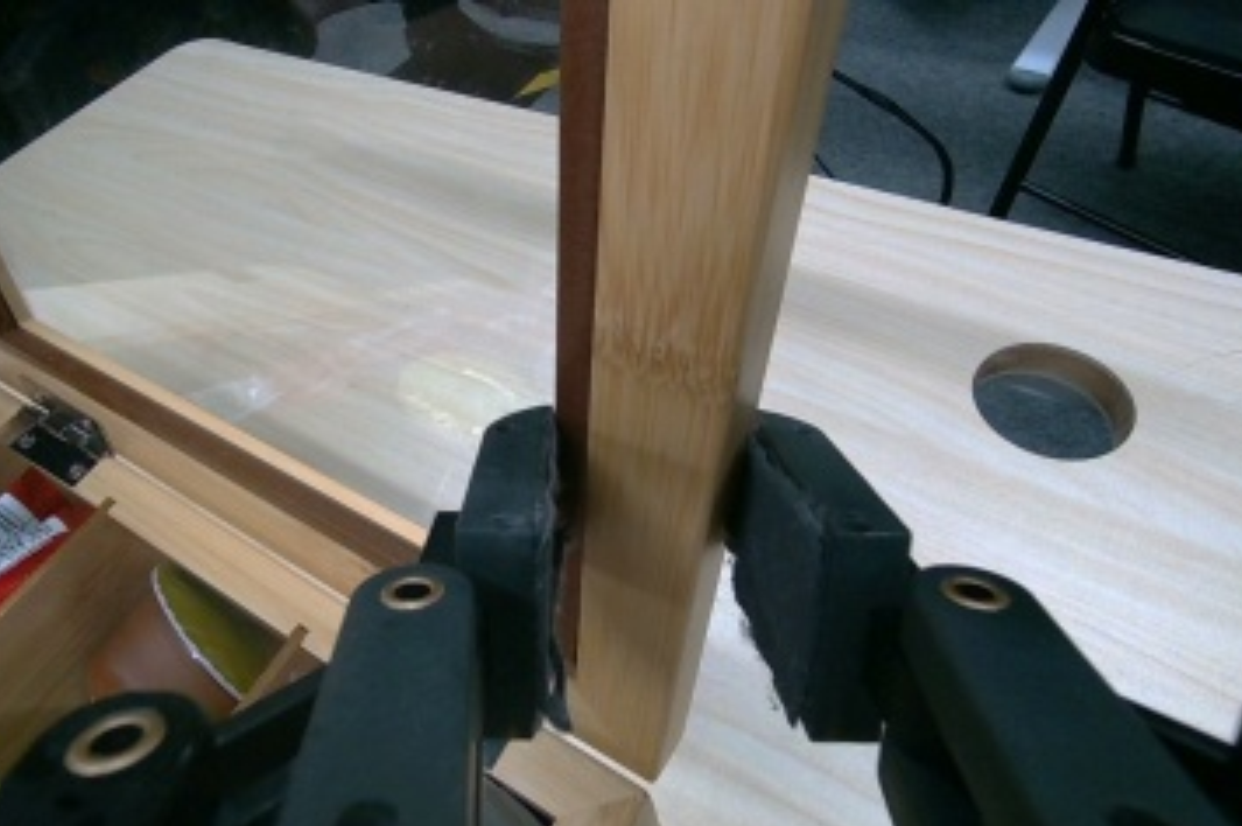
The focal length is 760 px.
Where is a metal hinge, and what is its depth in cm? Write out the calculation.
Location: (64, 439)
Endpoints: (42, 468), (79, 413)
Size in the image = √((79 - 42)² + (468 - 413)²) = 66 px
Actual size ≈ 1.8 cm
Distance from the camera = focal length × actual size / size in the image = 760 × 1.8 / 66 = 20.7 cm
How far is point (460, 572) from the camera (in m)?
0.07
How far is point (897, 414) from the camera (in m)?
0.26
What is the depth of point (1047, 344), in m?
0.27
